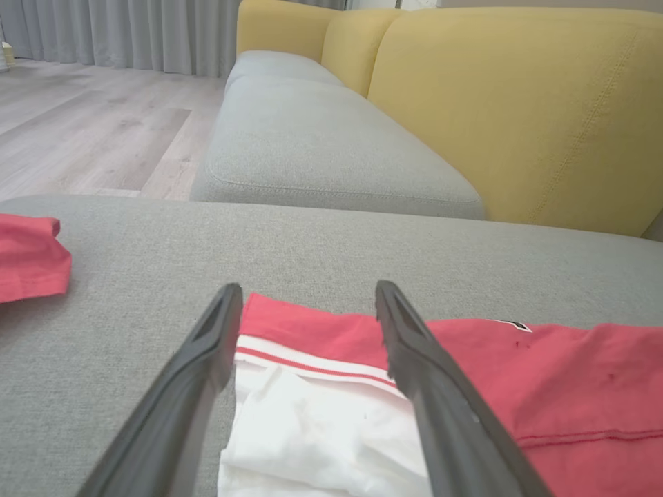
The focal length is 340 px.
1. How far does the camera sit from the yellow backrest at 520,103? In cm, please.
~68.4cm
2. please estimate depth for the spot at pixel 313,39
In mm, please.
~2513mm
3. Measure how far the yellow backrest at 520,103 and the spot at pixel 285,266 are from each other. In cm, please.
~63.4cm
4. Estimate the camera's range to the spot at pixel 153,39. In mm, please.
~3063mm
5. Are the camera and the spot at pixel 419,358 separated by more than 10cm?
no
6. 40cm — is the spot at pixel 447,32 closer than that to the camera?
no
